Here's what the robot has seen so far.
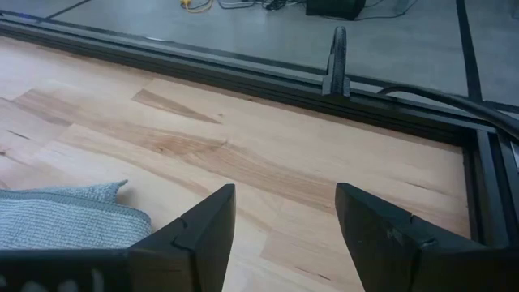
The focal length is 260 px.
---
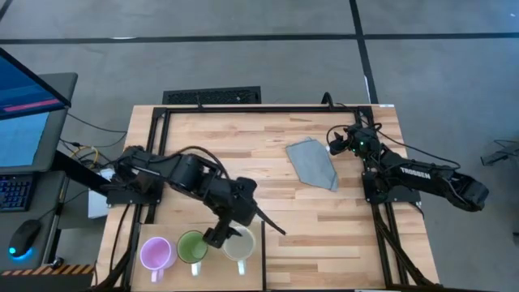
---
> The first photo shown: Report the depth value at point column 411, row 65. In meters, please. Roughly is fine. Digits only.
1.77
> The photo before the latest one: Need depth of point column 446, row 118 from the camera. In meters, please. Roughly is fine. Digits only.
0.21
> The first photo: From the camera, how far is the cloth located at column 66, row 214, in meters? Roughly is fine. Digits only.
0.16
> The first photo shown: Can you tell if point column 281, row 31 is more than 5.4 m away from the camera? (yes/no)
No
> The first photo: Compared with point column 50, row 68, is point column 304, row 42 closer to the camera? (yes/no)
No
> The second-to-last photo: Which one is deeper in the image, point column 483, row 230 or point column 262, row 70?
point column 262, row 70
